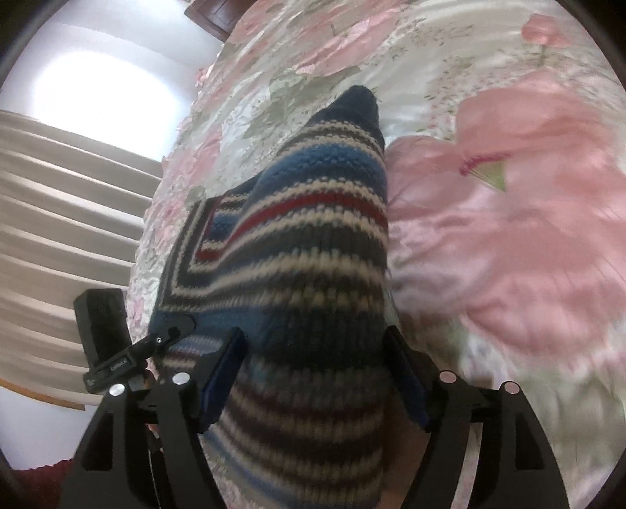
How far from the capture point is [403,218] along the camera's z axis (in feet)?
0.496

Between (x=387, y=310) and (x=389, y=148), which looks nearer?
(x=387, y=310)

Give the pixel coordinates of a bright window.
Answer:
(102, 82)

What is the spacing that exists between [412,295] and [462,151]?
0.342 ft

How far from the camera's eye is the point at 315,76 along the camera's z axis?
0.292 m

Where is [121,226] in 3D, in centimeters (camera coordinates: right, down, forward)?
(-105.7, -22.0, 100.7)

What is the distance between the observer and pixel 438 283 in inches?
4.88

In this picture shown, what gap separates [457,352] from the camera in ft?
0.350

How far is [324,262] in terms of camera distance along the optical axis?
10.3 centimetres

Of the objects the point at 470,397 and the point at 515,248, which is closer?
the point at 470,397

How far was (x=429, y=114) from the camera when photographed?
15.8 centimetres

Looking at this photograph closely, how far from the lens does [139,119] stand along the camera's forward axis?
1.019 meters

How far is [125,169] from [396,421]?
5.120ft

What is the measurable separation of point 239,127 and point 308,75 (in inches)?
7.38

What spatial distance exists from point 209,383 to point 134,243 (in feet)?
4.542

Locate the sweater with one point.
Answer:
(313, 243)

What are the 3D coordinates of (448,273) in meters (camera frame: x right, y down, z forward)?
(0.077, 0.004, 0.121)

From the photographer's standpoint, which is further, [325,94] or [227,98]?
[227,98]

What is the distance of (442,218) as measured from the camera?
5.14 inches

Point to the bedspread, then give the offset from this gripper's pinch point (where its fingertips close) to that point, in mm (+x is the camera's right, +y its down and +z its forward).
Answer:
(508, 234), offset (106, -54, -31)
